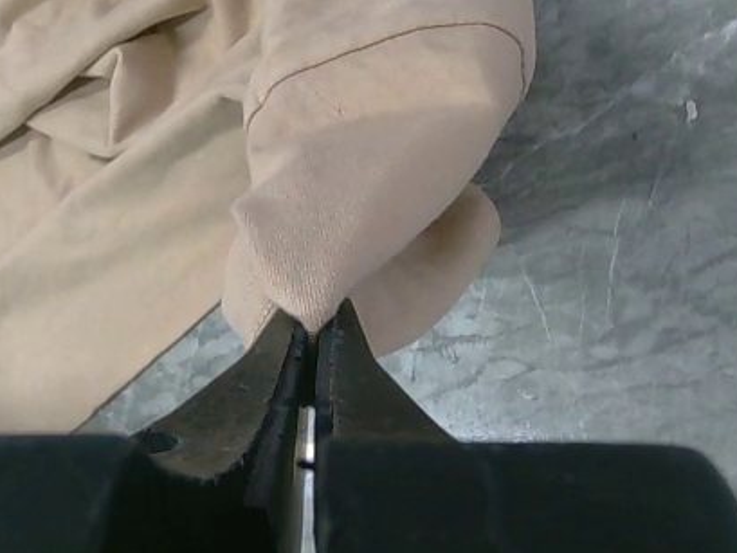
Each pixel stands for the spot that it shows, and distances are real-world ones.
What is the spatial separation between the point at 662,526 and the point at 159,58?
35.3 centimetres

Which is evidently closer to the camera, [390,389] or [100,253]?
[390,389]

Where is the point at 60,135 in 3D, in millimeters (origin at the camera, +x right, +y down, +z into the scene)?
(-165, -75, 369)

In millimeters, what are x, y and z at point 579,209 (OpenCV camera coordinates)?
(83, -26, 280)

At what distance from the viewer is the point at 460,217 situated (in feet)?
0.688

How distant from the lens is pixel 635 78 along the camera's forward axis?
0.268 metres

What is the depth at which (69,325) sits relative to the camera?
0.400 meters

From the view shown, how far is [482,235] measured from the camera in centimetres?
21.7

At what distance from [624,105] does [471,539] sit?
26.8 cm

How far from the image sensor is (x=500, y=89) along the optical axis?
0.622 ft

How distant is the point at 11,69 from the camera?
0.367 metres

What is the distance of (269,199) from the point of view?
0.518 feet

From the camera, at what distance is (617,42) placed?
0.270 meters

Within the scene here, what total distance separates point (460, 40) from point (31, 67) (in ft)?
0.871

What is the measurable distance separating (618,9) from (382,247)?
174mm

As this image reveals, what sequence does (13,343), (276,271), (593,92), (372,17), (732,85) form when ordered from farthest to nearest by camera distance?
1. (13,343)
2. (593,92)
3. (732,85)
4. (372,17)
5. (276,271)

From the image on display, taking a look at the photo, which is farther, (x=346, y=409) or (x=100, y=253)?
(x=100, y=253)

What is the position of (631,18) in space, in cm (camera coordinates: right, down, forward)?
(10.1, -9.9, 26.7)

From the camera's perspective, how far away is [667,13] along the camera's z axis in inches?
10.32

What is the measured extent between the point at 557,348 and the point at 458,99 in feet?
0.446

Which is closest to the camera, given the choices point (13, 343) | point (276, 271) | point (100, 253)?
point (276, 271)

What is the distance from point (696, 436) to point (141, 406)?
0.267 m
